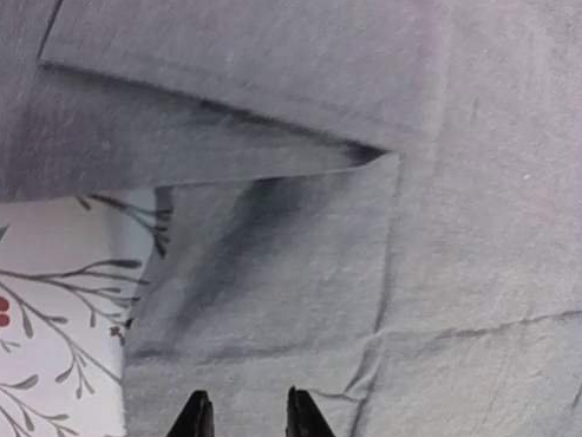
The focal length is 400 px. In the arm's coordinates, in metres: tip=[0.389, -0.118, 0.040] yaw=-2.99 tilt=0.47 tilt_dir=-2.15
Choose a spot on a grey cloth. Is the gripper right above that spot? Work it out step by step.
Grey cloth: at (400, 160)
Going straight down, the gripper lands at: (212, 341)
Gap right in the picture: about 0.073 m
Gap up in the picture: about 0.062 m
Picture right, in the arm's axes = (cos(yaw), sin(yaw)) = (cos(-2.99), sin(-2.99)) = (-0.989, -0.151)
Picture up, in the arm's axes = (-sin(yaw), cos(yaw)) = (0.151, -0.989)
Move = gap right * picture right + gap up * picture up = 0.073 * (-0.989, -0.151) + 0.062 * (0.151, -0.989) = (-0.063, -0.072) m
Target = tip + move = (0.389, -0.118) + (-0.063, -0.072) = (0.326, -0.190) m
Distance to move = sqrt((-0.063)^2 + (-0.072)^2) = 0.096 m
Lined up (within 0.02 m)? 0.096 >= 0.02, so no
